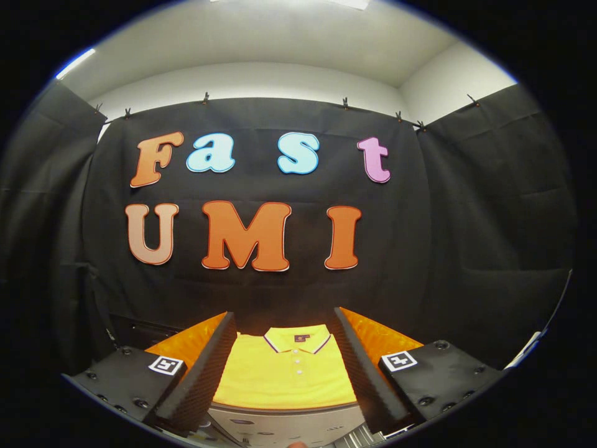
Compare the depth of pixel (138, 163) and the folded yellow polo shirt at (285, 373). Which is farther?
In terms of distance to the camera, between pixel (138, 163) and the folded yellow polo shirt at (285, 373) the larger belongs to pixel (138, 163).
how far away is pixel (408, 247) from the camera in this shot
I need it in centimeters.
Measured from the camera, pixel (408, 247) is 87.0 centimetres away.
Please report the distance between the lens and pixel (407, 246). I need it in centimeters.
The z-distance from the camera to pixel (407, 246) is 87.1 centimetres.
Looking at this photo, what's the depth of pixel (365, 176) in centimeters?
Along the camera's viewing axis, pixel (365, 176) is 88.6 centimetres out.
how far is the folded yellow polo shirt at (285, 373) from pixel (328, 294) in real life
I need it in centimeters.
Taking depth into account, pixel (328, 294) and the folded yellow polo shirt at (285, 373) are 52.4 centimetres apart.
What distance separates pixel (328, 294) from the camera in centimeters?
The range from the camera to pixel (328, 294) is 78.6 centimetres.
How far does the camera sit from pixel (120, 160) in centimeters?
Measured from the camera, pixel (120, 160) is 69.2 centimetres away.
